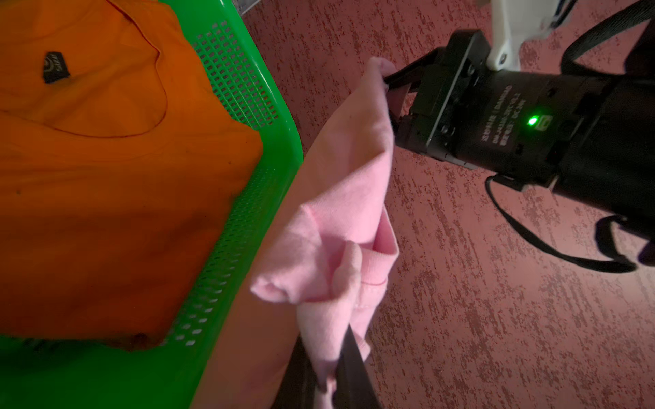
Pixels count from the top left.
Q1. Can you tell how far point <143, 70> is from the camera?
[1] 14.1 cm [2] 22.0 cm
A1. 2

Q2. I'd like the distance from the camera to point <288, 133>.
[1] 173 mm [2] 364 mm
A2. 2

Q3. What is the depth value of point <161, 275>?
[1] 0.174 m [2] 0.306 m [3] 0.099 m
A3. 1

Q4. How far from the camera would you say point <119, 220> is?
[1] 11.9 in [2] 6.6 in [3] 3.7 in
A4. 2

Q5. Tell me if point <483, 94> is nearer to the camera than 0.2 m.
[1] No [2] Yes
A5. 2

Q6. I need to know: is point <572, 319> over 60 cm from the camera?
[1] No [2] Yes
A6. 1

